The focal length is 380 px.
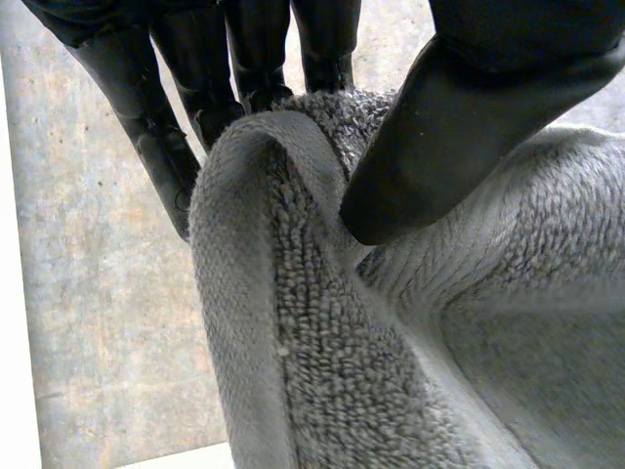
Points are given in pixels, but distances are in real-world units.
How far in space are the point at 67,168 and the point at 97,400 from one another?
381 millimetres

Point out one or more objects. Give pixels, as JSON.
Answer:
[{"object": "towel", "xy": [322, 322]}]

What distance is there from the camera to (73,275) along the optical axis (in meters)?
0.616

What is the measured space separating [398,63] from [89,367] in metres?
0.766

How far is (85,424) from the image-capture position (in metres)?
0.615

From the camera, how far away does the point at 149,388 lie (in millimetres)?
642

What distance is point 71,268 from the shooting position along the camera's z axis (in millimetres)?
616

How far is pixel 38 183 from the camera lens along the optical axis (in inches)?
23.93

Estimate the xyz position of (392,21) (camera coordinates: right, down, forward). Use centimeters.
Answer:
(15.0, -41.4, 72.7)

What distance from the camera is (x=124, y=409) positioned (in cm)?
63.1

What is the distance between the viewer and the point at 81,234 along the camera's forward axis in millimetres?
621

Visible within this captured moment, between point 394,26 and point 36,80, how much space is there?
2.062ft

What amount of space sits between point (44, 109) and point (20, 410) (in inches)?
18.33

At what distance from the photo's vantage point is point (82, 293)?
0.619 meters

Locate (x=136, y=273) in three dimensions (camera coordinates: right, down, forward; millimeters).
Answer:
(-297, 59, 641)
